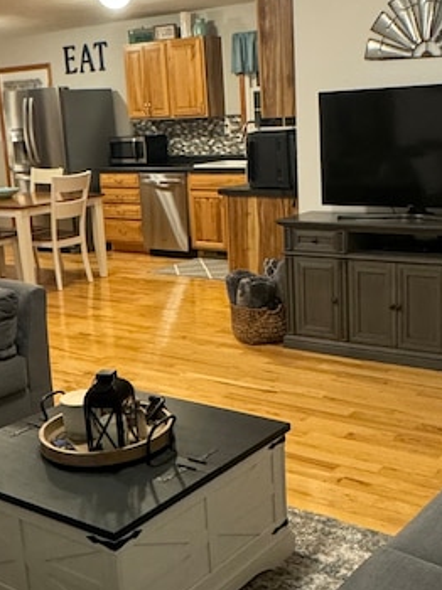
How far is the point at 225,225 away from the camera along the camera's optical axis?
7011 millimetres

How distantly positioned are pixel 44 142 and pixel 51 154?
15 cm

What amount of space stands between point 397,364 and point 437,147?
1.19 m

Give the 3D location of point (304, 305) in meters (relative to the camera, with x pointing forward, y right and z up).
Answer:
(4.81, 0.49, -0.07)

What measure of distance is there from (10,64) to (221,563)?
884 cm

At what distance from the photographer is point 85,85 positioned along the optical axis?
934 cm

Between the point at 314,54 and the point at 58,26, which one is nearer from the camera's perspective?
the point at 314,54

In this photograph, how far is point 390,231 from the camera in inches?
173

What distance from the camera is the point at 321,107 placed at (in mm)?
4753

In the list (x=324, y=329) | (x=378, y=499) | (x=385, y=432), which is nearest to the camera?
(x=378, y=499)

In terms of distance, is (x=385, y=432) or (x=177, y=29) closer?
(x=385, y=432)

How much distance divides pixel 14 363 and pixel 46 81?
7.02 meters

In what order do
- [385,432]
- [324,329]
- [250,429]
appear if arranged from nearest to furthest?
[250,429] < [385,432] < [324,329]

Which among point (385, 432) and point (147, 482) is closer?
point (147, 482)

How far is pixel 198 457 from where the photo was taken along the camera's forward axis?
2.22 m

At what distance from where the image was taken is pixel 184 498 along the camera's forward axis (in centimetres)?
206

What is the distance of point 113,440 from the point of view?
2224 mm

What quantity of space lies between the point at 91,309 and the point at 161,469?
13.4 feet

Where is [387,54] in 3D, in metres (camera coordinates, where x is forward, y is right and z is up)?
(4.68, 0.95, 1.36)

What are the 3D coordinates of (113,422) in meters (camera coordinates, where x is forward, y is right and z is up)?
(2.23, -0.29, -0.35)

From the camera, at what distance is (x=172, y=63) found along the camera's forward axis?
8.20 metres

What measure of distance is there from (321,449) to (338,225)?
61.2 inches

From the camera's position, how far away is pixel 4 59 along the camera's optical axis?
10.0 metres
